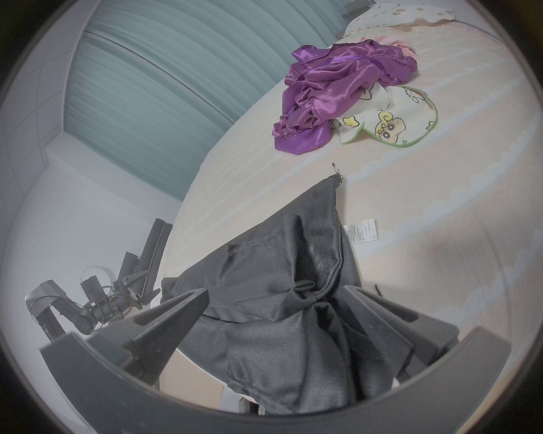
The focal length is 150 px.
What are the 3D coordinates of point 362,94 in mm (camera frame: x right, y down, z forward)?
(106, -143, 122)

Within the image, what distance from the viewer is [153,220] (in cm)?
186.3

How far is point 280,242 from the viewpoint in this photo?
167 mm

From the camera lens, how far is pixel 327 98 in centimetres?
13.8

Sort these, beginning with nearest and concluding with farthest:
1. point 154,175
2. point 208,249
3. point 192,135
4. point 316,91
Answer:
point 316,91 → point 208,249 → point 192,135 → point 154,175

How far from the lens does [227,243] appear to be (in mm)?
259

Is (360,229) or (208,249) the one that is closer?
(360,229)

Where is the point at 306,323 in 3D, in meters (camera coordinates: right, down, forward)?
(0.028, 0.085, 0.101)

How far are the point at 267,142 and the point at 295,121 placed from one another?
18.3cm

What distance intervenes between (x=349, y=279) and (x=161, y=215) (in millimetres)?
2581

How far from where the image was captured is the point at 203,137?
4.792 ft

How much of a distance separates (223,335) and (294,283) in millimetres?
127

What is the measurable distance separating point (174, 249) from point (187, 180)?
1.755 metres

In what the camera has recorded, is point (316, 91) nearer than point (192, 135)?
Yes

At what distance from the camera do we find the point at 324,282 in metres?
0.117

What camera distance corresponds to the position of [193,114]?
123.0cm

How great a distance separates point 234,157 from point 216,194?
0.541 ft

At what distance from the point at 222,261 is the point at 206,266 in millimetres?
61

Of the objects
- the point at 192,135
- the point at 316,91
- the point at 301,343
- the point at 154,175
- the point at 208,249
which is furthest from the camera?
the point at 154,175

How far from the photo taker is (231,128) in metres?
1.021

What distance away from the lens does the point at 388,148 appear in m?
0.131

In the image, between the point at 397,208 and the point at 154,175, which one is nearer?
the point at 397,208

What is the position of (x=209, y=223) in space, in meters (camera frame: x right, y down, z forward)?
(-0.173, 0.018, 0.391)
